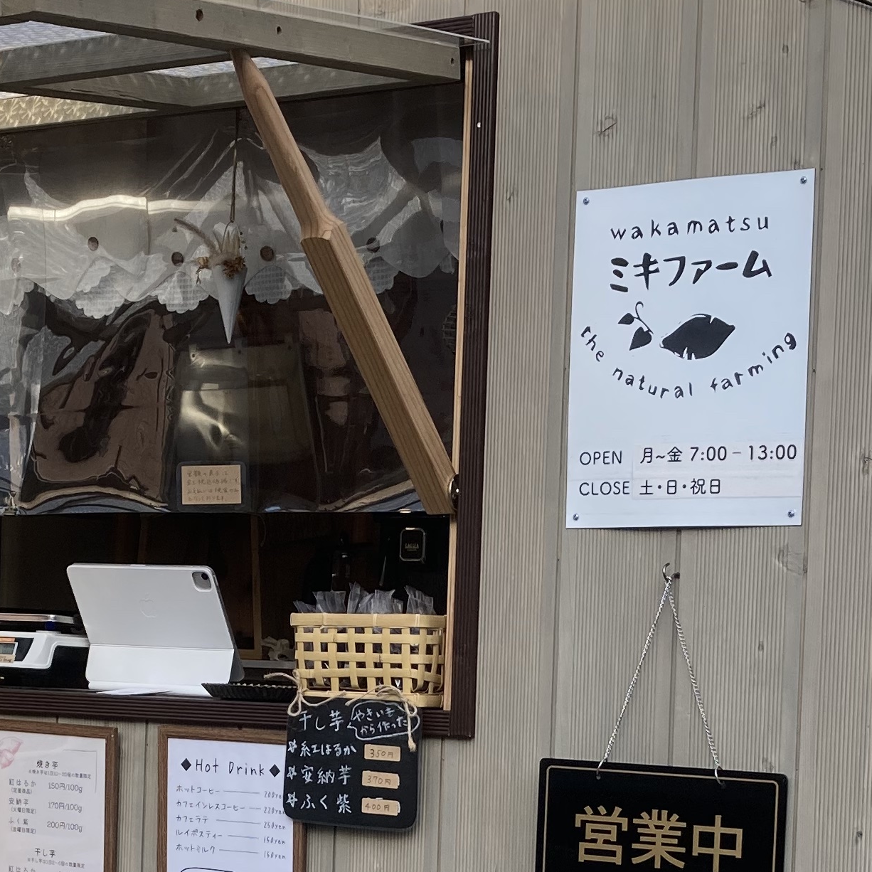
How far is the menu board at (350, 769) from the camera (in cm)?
291.1
